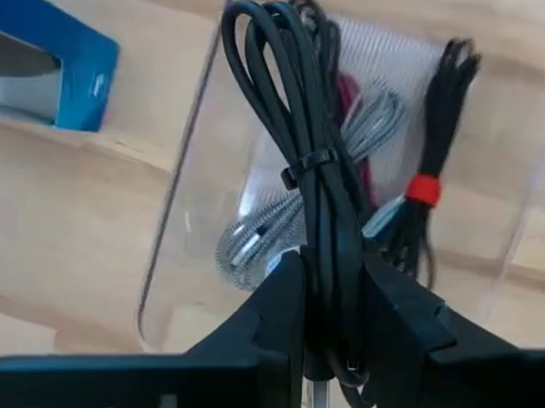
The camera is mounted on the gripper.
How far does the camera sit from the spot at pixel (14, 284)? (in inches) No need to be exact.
about 12 in
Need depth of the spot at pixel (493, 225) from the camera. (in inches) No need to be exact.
about 11 in
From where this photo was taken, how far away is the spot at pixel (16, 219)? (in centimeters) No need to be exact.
about 31 cm
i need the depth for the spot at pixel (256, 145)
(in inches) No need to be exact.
about 11 in
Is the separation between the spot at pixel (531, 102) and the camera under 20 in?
yep
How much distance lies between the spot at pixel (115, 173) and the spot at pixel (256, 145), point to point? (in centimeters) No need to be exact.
about 10 cm
